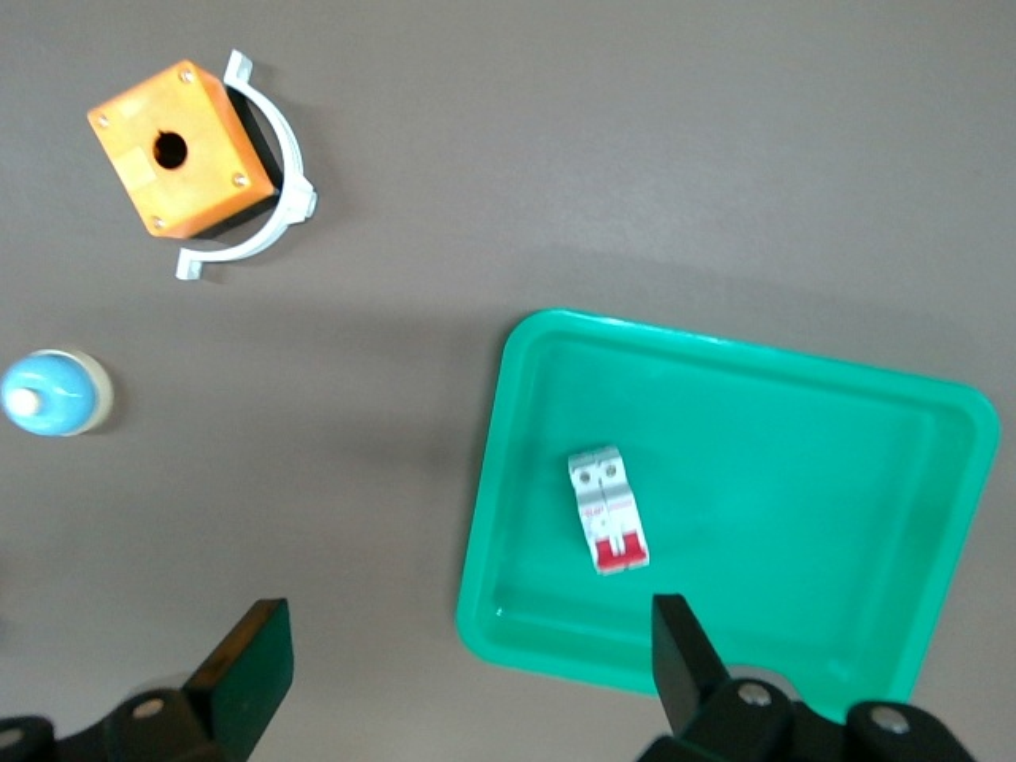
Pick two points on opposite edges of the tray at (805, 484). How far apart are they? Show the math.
Actual size: about 33.0 cm
Edge pixels: (481, 478), (954, 566)
Apparent size = sqrt((954 - 481)^2 + (566 - 478)^2) = 481 px
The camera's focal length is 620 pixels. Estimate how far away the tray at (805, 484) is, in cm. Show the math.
Distance from the camera = focal length * actual size / apparent size = 620 * 33.0 / 481 = 42.5 cm
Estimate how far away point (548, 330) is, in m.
0.40
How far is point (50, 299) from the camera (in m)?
0.44
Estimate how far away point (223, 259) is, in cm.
41.5
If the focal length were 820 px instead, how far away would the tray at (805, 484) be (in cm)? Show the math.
Distance from the camera = focal length * actual size / apparent size = 820 * 33.0 / 481 = 56.3 cm
